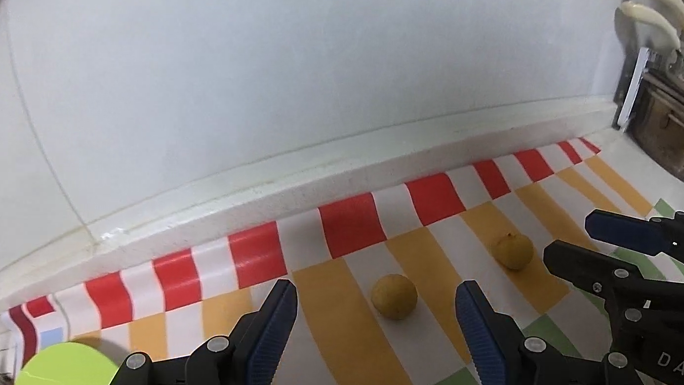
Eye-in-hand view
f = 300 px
The green-yellow fruit seen at <394, 296> has a width of 3 cm.
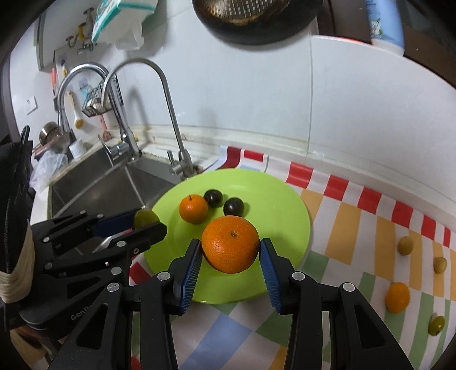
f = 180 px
The medium orange seen at <230, 240> has a width of 4 cm.
